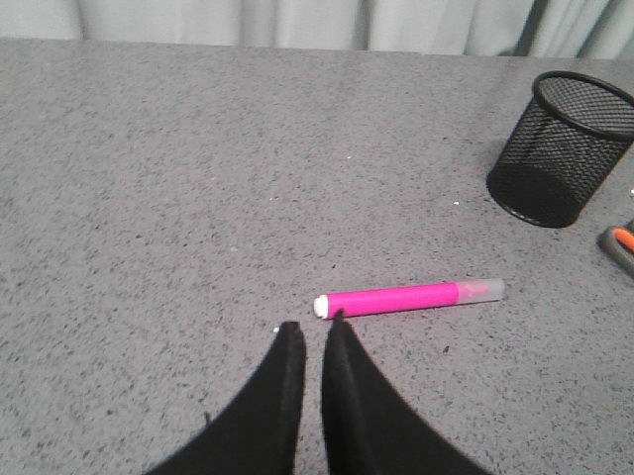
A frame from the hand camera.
depth excess of the spot at (518, 235) over the spot at (54, 341)	0.125 metres
the spot at (92, 399) range from camera	0.252 metres
distance from camera to the spot at (81, 367)	0.263 metres
the spot at (122, 304) vs the spot at (416, 73) nearer	The spot at (122, 304)
the spot at (95, 334) distance from lens	0.277 metres
the spot at (95, 334)–the spot at (54, 341) distance	0.020 metres
